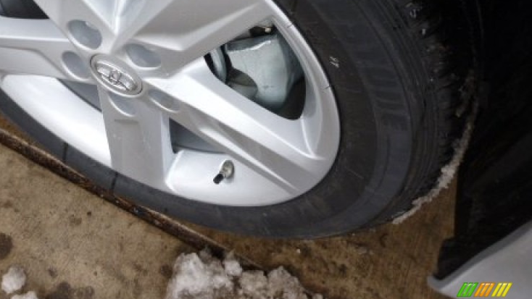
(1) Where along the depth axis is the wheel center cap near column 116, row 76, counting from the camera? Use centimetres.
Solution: 105.0 cm
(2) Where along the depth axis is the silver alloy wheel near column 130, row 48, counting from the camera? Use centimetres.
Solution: 101.7 cm
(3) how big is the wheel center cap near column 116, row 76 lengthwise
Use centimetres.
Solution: 5.9 cm
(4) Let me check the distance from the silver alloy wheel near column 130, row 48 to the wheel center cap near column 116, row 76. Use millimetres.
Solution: 47 mm
